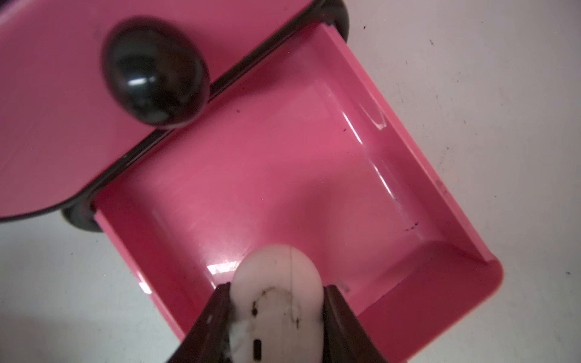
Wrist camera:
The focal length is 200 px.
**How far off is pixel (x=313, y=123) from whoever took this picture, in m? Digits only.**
0.148

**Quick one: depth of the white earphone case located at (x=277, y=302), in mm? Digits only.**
73

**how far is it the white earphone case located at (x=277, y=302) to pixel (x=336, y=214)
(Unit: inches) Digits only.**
3.5

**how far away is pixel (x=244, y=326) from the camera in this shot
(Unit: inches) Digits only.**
2.8

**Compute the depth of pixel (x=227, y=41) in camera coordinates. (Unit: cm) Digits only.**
8.5

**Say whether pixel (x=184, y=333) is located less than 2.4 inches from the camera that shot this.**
nope

